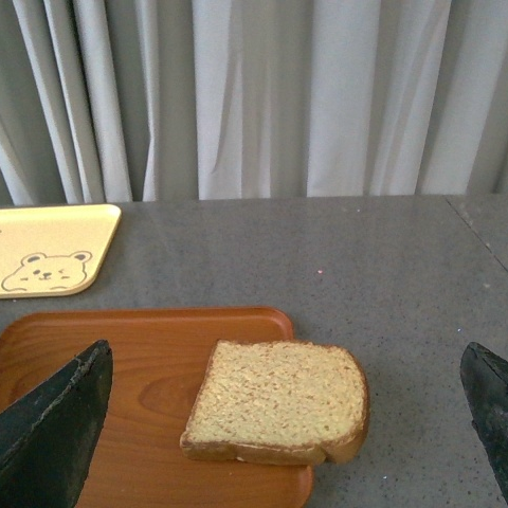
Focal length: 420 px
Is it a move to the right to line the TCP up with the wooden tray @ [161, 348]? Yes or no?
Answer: No
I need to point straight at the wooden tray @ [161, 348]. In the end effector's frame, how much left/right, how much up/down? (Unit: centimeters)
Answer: left: 10.2; down: 22.5
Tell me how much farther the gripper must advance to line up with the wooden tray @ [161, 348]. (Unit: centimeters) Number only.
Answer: 25.1
